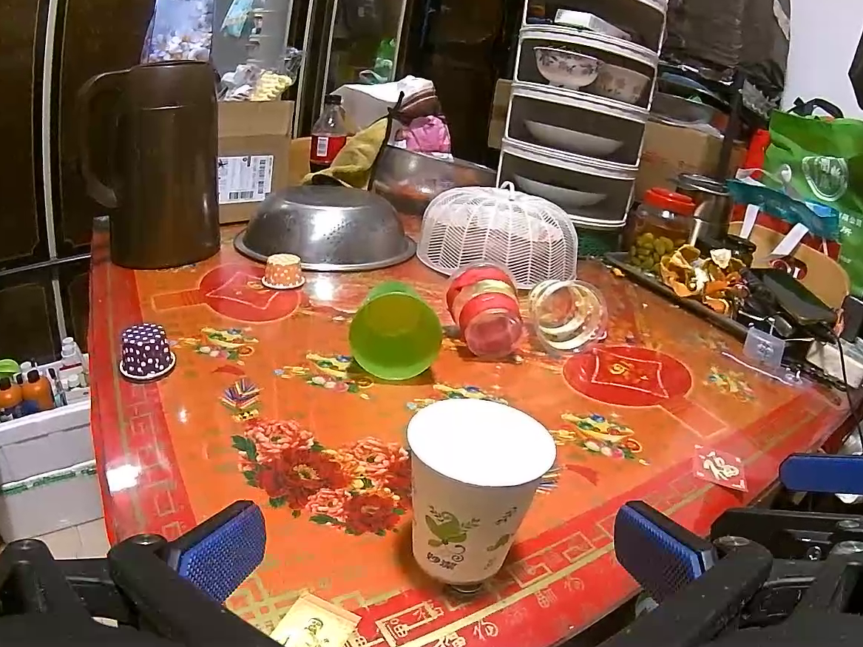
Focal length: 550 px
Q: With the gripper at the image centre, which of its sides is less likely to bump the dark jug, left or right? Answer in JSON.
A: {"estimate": "right"}
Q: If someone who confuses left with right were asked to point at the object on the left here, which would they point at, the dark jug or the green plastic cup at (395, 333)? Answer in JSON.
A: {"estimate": "the green plastic cup"}
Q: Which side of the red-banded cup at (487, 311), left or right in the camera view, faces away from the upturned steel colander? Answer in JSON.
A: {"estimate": "right"}
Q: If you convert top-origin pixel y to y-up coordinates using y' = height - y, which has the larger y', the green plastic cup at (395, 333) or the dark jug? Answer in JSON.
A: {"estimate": "the dark jug"}
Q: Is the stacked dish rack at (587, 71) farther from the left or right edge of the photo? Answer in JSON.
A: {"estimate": "left"}
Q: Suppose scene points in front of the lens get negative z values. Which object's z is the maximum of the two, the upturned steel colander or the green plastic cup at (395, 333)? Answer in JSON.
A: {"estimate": "the green plastic cup"}
